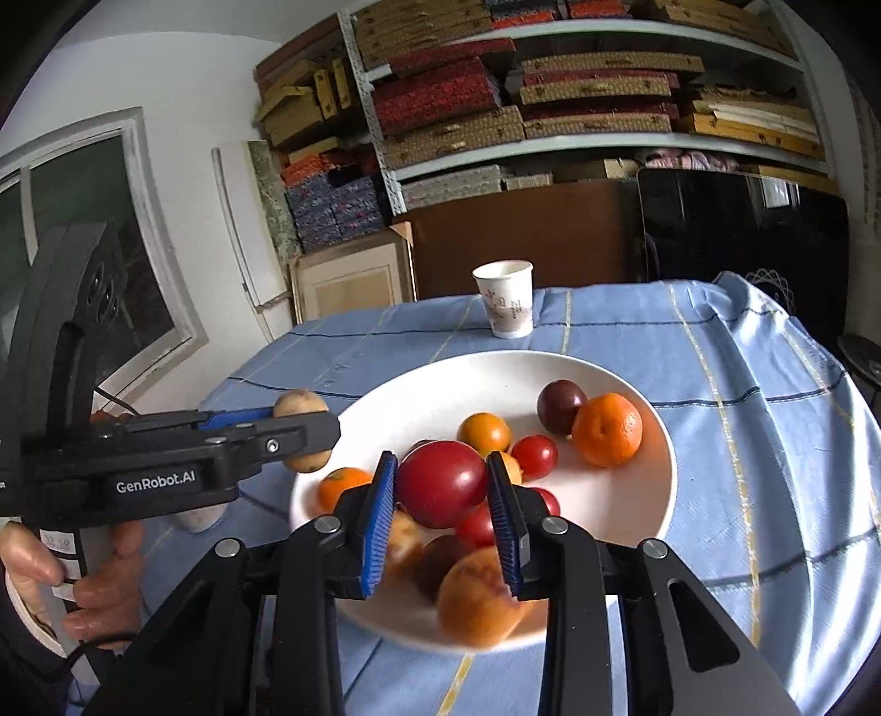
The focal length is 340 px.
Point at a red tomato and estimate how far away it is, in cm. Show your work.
Pixel: (537, 453)
Opposite edges: (526, 436), (546, 475)
Size in the image = √((546 − 526)² + (475 − 436)²) = 44 px
True size ≈ 2.8 cm
Depth = focal length × true size / size in the image = 340 × 2.8 / 44 = 21.6 cm
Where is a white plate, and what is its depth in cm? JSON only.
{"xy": [625, 505], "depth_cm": 17.2}
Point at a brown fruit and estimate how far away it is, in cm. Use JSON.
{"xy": [478, 612], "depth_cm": 9.7}
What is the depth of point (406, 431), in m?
0.292
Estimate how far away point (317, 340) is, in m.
0.581
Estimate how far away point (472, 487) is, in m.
0.106
